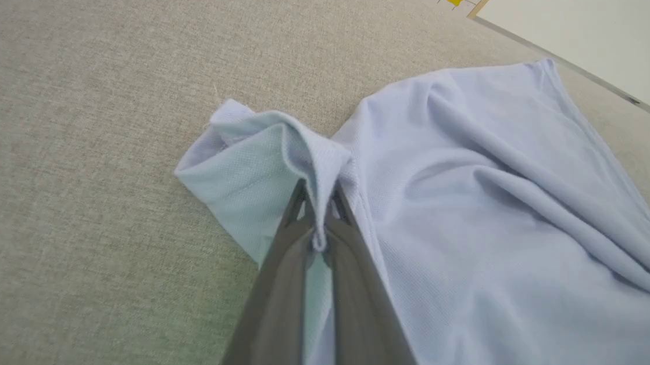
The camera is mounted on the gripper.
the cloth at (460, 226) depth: 16.9 centimetres
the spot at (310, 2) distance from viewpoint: 22.4 centimetres
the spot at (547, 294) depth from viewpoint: 16.5 centimetres
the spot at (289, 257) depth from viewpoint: 7.1 centimetres
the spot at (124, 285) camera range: 11.8 centimetres
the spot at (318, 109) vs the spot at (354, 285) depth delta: 11.5 centimetres
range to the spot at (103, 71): 14.3 centimetres
